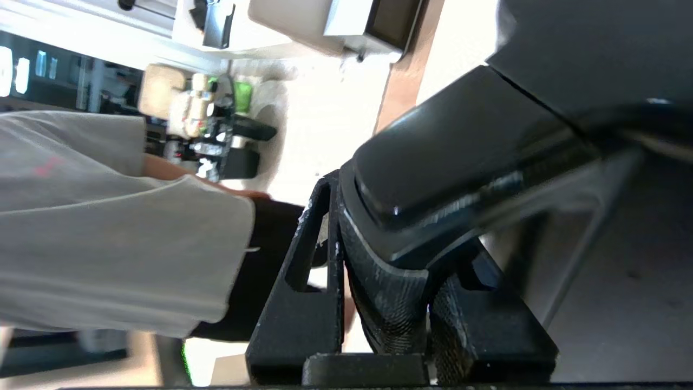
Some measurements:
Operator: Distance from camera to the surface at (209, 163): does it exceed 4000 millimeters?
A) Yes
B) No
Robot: B)
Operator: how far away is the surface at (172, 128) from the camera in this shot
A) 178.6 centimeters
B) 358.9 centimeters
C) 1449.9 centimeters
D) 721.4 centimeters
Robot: B)
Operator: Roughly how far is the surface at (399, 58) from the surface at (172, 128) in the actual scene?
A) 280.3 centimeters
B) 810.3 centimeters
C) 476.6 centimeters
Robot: A)
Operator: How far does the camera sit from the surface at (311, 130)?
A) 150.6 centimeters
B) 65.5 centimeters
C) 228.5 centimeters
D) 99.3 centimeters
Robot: C)
